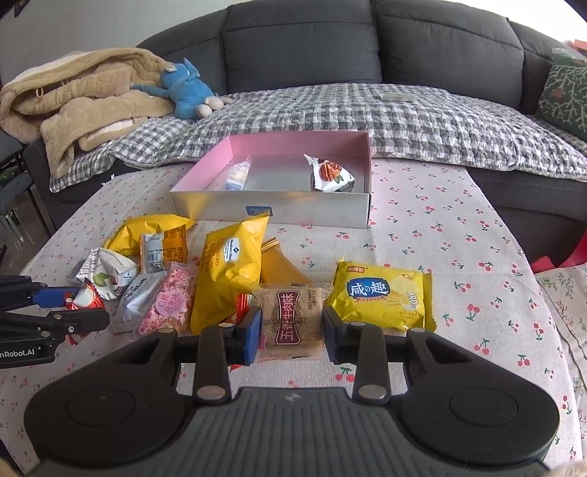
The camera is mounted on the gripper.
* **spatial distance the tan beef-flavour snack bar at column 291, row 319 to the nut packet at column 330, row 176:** 7.8 inches
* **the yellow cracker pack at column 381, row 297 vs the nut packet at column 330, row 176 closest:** The yellow cracker pack
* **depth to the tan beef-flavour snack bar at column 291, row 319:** 5.2 inches
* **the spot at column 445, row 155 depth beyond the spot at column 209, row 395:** 13.4 inches
